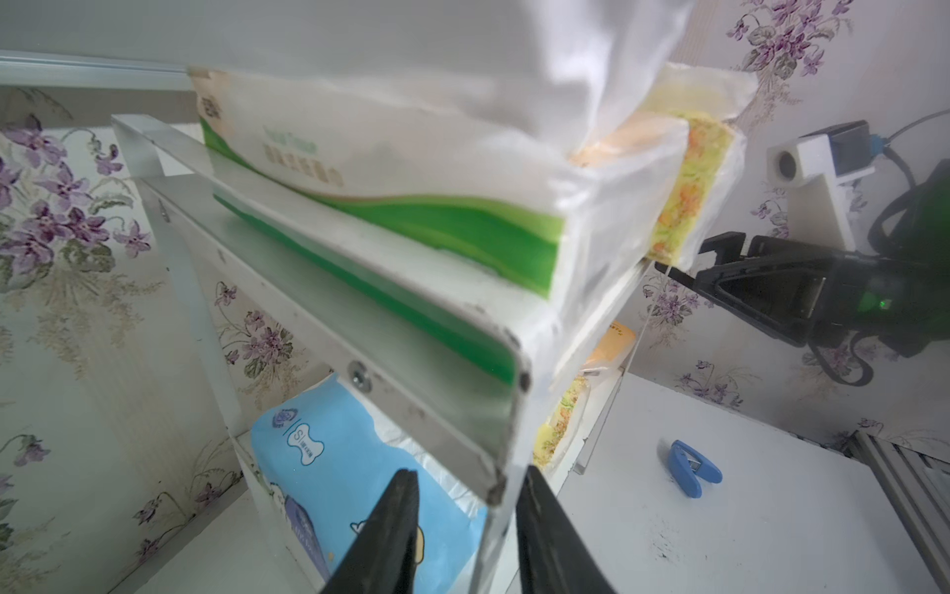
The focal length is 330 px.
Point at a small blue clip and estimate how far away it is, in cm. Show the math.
Position in the image: (688, 469)
Endpoints: (677, 482), (703, 455)
Span in pixels = sqrt((703 - 677)^2 + (482 - 455)^2) = 37 px
True span: about 5.1 cm
Depth = focal length * true span / span in pixels = 330 * 5.1 / 37 = 45.5 cm
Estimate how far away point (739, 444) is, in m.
0.49
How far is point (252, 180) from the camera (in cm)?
9.6
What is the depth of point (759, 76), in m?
0.45
